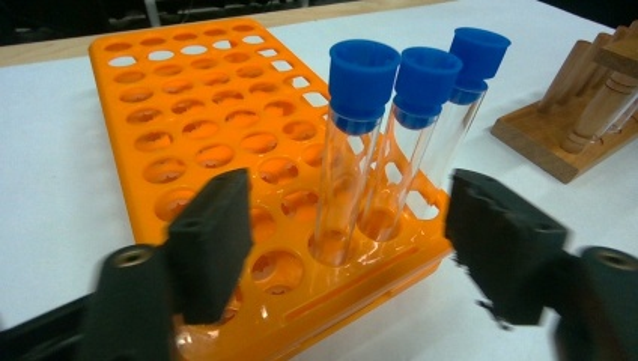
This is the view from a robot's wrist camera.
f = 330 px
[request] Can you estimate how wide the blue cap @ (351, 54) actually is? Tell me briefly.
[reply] Around 1.5 centimetres, I'd say.
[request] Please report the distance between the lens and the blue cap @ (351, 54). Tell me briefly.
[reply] I'd estimate 7.8 centimetres.
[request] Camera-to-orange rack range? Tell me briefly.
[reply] That's 19.0 centimetres.
